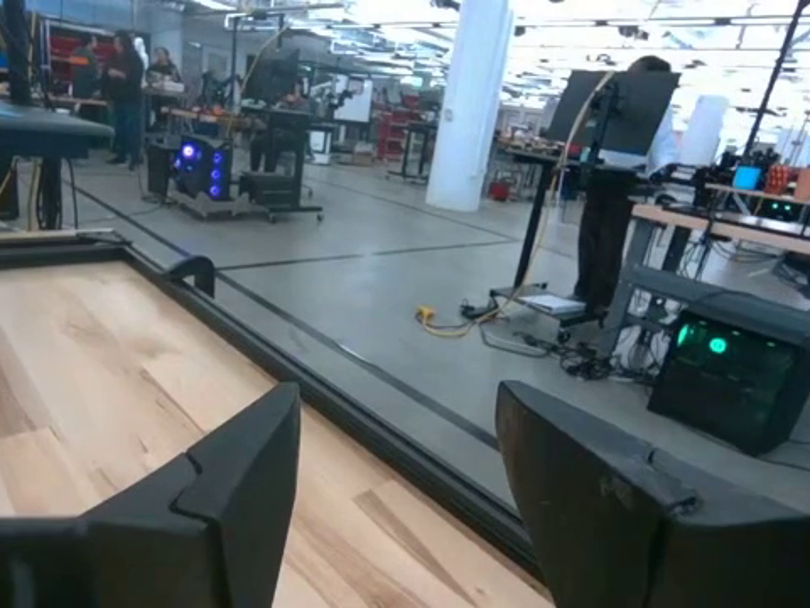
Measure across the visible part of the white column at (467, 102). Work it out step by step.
True size ~ 51.3 cm
Endpoints: (443, 98), (496, 108)
Apparent size = sqrt((496 - 443)**2 + (108 - 98)**2) = 54 px
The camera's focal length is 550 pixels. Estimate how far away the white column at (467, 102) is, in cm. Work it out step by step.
Depth = focal length * true size / apparent size = 550 * 51.3 / 54 = 522.5 cm
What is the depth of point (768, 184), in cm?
258.6
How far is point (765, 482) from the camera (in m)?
2.156
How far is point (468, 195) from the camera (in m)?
5.728
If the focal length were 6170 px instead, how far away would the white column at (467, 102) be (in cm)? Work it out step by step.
Depth = focal length * true size / apparent size = 6170 * 51.3 / 54 = 5861.5 cm
